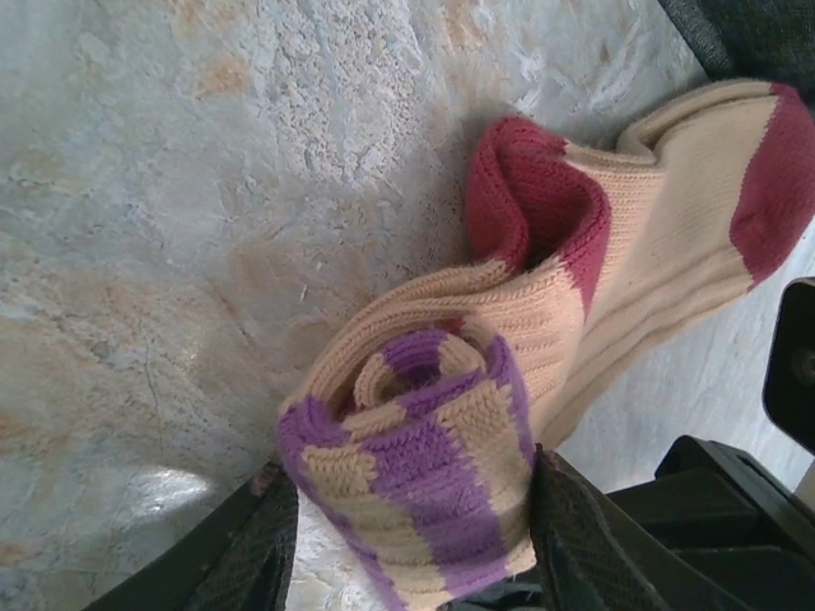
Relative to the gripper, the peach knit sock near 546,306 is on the right.
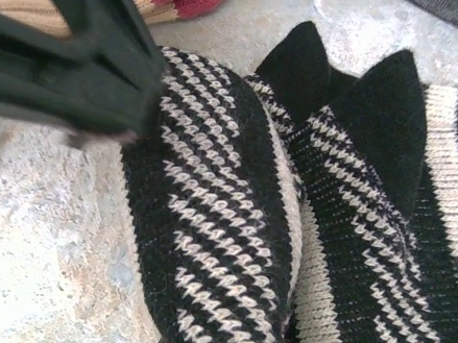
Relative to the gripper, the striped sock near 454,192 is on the right.
